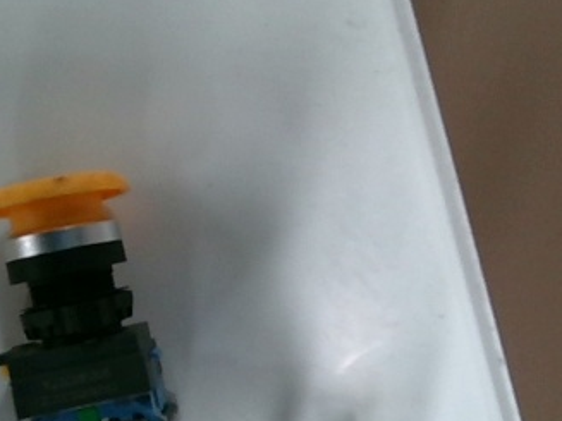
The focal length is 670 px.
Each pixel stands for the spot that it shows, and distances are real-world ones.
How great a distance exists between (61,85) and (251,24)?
0.057 meters

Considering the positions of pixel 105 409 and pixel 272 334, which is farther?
pixel 272 334

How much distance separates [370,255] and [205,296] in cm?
4.8

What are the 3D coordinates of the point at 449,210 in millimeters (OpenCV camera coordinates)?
(48, 0, 194)

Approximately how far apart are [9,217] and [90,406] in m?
0.050

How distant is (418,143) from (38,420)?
0.127 m

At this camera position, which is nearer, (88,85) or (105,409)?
(105,409)

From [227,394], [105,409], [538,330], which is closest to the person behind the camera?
[105,409]

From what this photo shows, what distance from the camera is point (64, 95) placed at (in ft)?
0.618

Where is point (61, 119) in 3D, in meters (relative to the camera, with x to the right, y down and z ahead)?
(-0.063, -0.026, 0.188)

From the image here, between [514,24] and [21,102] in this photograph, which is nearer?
[21,102]

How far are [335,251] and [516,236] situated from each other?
6.2cm

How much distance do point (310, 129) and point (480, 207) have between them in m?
0.060

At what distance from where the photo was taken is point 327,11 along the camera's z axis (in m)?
0.197

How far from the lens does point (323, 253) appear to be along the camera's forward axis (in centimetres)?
19.0

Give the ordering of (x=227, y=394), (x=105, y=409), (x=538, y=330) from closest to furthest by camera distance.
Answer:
(x=105, y=409), (x=227, y=394), (x=538, y=330)

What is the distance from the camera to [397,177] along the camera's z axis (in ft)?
0.637

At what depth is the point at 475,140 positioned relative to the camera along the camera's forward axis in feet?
0.698

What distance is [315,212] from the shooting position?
19.1 centimetres

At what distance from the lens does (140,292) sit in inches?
7.28

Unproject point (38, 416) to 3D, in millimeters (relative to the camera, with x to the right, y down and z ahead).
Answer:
(-59, 50, 156)

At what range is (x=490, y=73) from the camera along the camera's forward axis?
0.217 meters

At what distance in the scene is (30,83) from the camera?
188 millimetres
